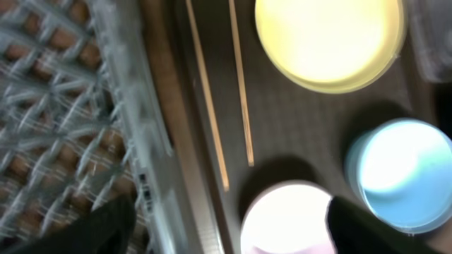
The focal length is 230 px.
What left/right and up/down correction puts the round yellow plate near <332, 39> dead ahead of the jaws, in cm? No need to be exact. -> 13 cm right, 4 cm up
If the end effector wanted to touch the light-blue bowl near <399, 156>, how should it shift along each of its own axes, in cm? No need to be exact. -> 22 cm right, 9 cm down, 18 cm forward
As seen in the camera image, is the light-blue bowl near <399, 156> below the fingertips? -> no
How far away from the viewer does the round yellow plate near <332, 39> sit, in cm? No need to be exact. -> 29 cm
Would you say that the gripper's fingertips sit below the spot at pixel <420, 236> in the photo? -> no
